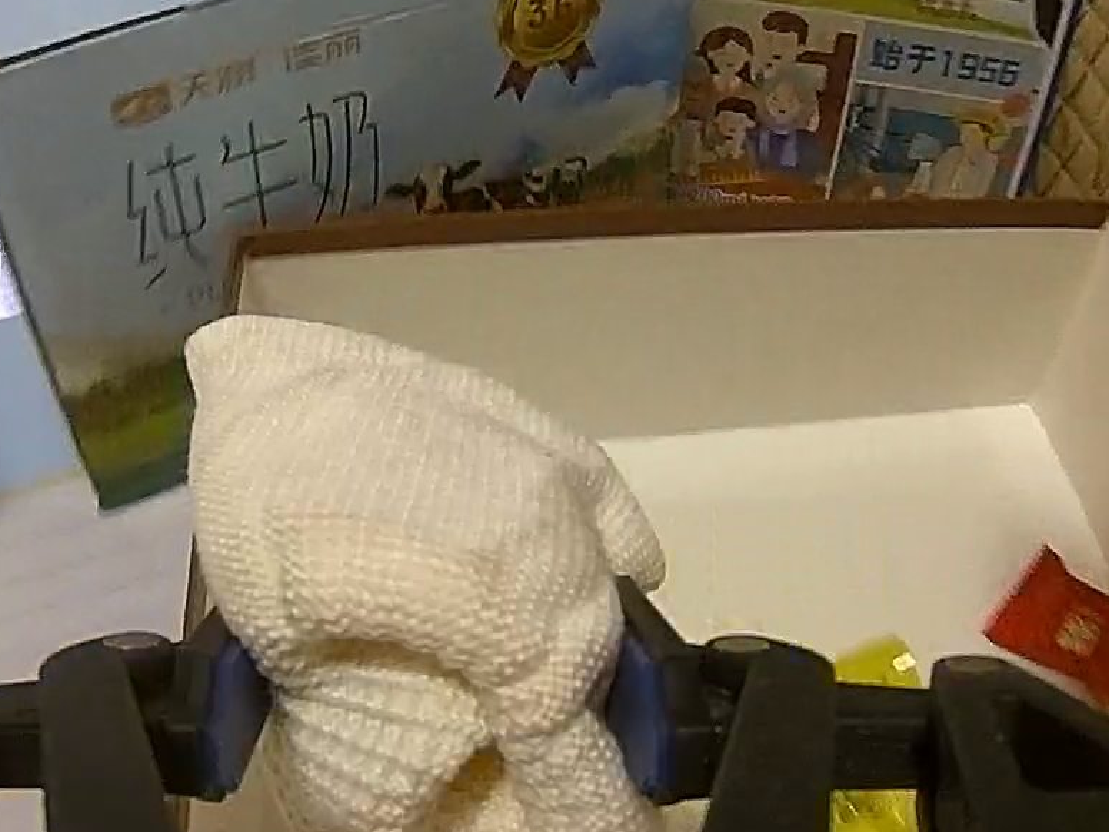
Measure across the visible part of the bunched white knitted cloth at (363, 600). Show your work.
Actual size: about 5.0 cm
Edges: (210, 600), (618, 600)
Size in the image = 618 - 210 = 408 px
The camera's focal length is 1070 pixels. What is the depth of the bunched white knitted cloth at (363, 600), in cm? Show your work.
Distance from the camera = focal length * actual size / size in the image = 1070 * 5.0 / 408 = 13.1 cm
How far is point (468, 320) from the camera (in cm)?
39.1
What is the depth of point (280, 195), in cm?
36.4
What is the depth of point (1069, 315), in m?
0.404
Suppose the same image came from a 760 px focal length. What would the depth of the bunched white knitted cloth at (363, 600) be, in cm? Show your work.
Distance from the camera = focal length * actual size / size in the image = 760 * 5.0 / 408 = 9.3 cm
